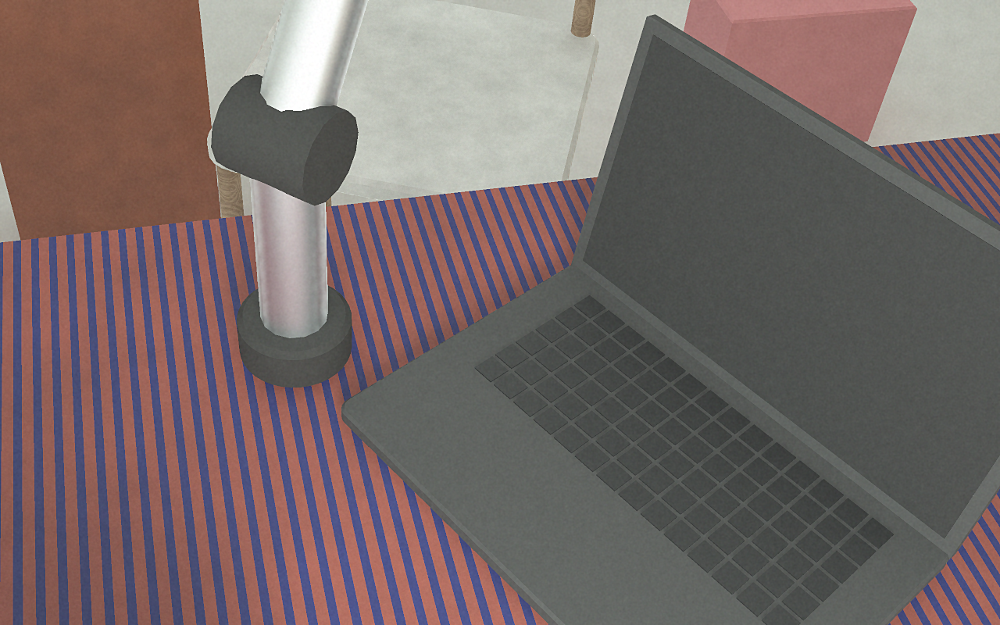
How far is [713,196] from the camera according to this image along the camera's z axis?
786 mm

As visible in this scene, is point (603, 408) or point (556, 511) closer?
point (556, 511)

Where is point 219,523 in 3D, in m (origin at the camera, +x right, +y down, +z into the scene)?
(-0.167, 0.126, 0.734)

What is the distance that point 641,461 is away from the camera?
777 mm

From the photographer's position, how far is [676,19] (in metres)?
2.62

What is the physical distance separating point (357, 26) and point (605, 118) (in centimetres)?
170.3

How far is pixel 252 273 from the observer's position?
2.897 ft

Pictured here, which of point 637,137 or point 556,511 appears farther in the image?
point 637,137

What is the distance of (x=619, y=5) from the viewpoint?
103.92 inches

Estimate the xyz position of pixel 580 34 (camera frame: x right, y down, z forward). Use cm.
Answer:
(11.2, -38.6, 170.4)

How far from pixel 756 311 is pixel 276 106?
330 mm

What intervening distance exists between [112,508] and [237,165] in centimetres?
22.1

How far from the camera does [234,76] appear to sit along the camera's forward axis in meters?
2.34

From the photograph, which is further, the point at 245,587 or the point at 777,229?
the point at 777,229

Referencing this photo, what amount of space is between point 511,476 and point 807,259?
22.5 centimetres

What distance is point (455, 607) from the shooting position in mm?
707

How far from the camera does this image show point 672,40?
0.77 m
